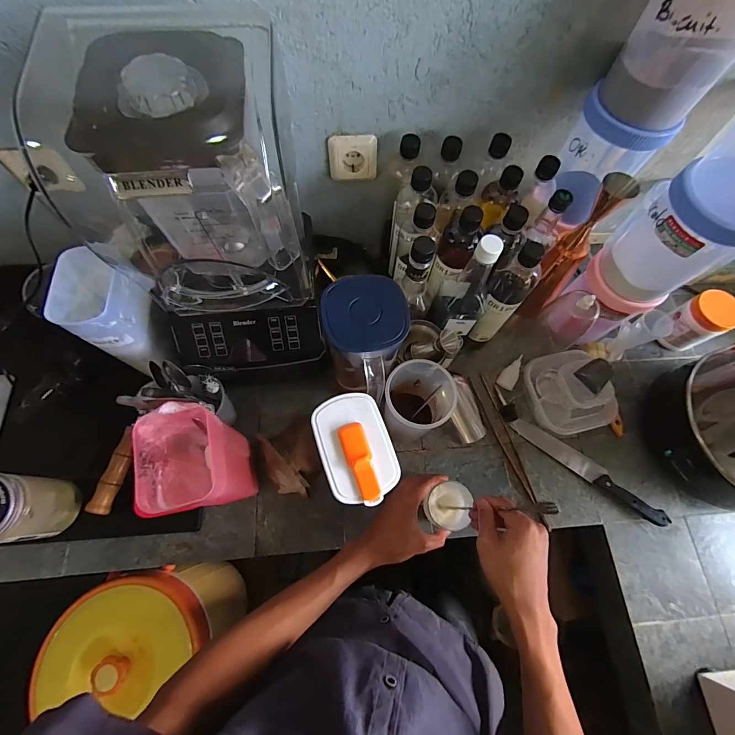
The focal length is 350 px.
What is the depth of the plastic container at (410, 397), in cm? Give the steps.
Edges: (413, 359), (413, 442)
True size ≈ 13.9 cm
Size in the image = 442 − 359 = 83 px
Distance = focal length × true size / size in the image = 350 × 13.9 / 83 = 58.6 cm
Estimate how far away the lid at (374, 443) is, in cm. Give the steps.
Edges: (337, 395), (374, 506)
True size ≈ 13.5 cm
Size in the image = √((374 − 337)² + (506 − 395)²) = 117 px
Distance = focal length × true size / size in the image = 350 × 13.5 / 117 = 40.4 cm
